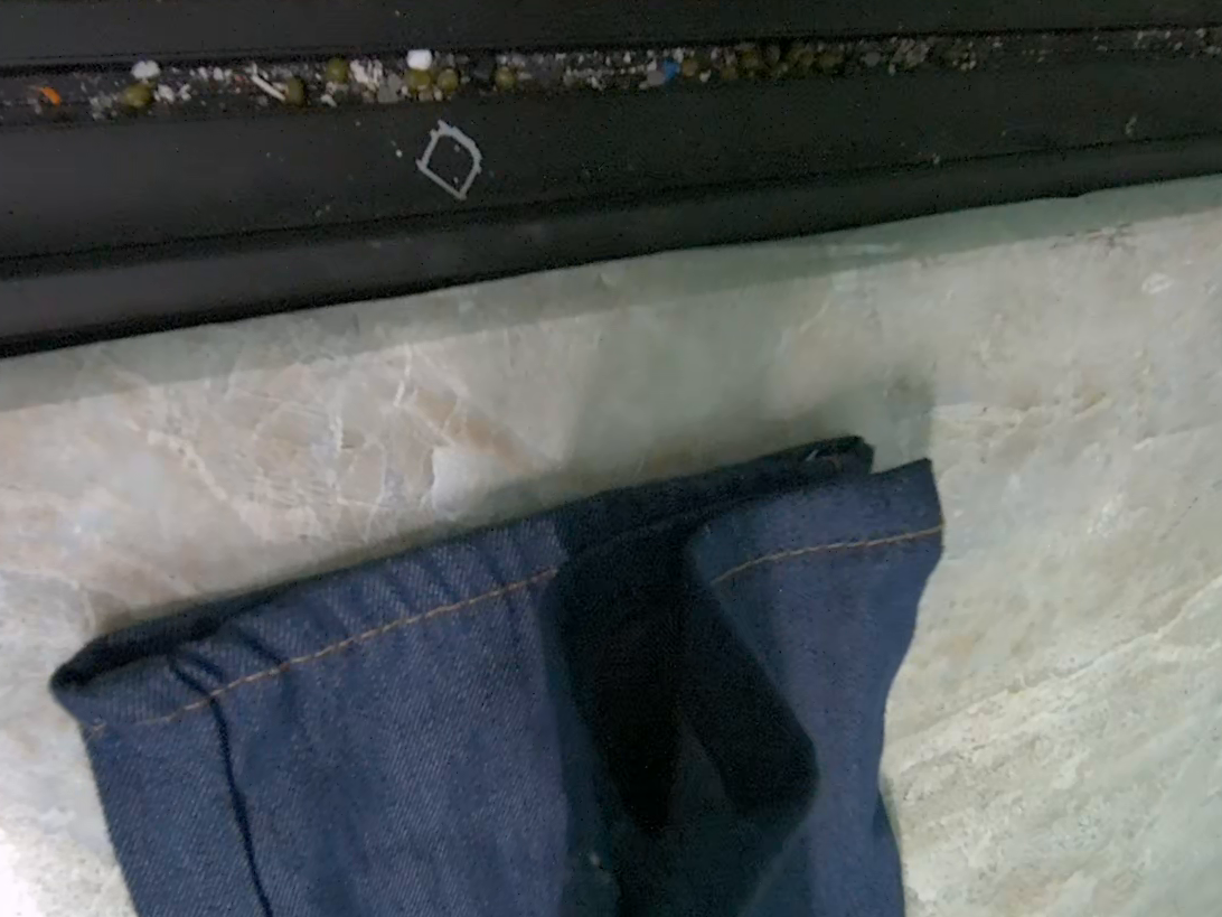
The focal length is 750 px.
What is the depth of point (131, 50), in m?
0.14
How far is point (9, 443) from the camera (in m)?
0.11
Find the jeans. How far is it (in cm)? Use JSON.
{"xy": [489, 782], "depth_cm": 15.5}
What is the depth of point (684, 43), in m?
0.18
